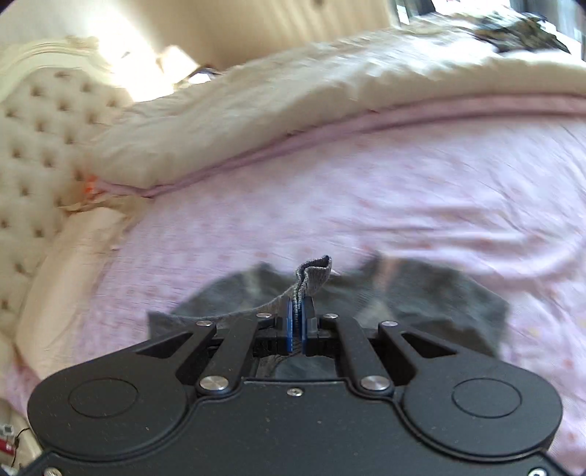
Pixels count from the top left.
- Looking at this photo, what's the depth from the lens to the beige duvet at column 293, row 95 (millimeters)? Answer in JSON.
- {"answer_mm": 563}
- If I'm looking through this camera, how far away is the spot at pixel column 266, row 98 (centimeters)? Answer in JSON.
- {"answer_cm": 63}
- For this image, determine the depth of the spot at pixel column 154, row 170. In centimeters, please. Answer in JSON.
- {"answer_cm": 71}
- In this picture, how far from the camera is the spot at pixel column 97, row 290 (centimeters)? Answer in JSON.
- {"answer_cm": 59}
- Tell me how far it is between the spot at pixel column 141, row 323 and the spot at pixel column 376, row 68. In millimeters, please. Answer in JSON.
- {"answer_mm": 720}
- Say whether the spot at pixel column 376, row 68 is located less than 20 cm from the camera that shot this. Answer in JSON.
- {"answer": false}
